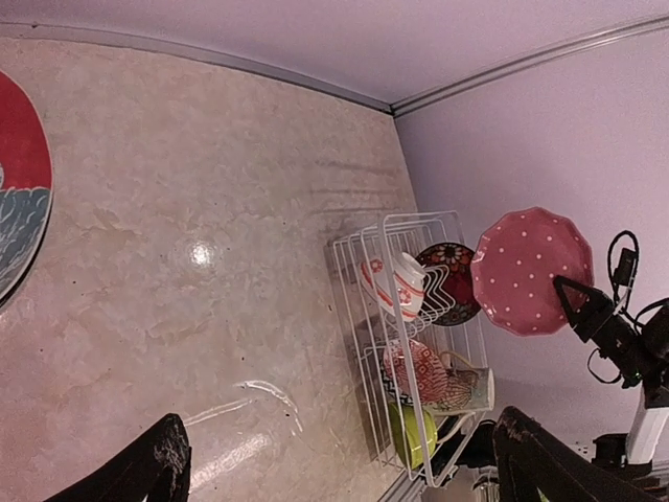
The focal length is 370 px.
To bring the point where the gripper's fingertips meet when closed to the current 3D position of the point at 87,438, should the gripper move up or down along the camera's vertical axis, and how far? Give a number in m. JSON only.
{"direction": "down", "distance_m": 0.110}

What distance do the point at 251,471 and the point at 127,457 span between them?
0.359m

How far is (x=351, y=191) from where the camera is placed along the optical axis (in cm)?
62.3

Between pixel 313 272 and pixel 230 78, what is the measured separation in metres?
0.290

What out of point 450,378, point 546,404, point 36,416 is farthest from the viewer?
point 546,404

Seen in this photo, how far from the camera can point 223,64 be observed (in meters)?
0.448

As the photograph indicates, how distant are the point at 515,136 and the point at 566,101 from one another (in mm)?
144

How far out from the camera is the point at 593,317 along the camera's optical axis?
0.429m

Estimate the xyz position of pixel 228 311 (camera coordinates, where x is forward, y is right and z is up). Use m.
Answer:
(0.390, -0.118, -0.065)

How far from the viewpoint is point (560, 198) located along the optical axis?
27.04 inches

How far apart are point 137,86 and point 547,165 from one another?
763 millimetres

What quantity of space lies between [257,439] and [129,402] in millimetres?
160

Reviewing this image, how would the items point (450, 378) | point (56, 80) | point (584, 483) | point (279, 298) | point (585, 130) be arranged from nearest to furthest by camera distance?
point (584, 483) < point (56, 80) < point (279, 298) < point (450, 378) < point (585, 130)

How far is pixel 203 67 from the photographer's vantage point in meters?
0.414

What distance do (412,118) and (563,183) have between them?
1.307ft

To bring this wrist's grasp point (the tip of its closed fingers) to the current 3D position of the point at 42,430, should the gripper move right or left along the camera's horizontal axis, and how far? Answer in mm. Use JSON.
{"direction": "left", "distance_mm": 242}

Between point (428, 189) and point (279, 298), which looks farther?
point (428, 189)

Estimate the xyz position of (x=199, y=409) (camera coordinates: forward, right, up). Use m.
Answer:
(0.335, -0.139, -0.160)

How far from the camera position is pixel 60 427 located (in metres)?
0.224

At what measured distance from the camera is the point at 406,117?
87.7cm

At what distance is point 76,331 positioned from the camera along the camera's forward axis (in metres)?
0.258

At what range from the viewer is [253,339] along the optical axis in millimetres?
408

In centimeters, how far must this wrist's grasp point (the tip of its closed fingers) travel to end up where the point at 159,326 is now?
28.6

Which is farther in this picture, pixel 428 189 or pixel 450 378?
pixel 428 189

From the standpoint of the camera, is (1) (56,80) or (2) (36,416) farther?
(1) (56,80)

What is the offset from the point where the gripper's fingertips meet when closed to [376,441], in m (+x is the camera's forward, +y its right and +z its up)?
(0.422, 0.062, -0.242)

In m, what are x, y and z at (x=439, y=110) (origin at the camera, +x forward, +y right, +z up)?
(0.823, 0.250, 0.340)
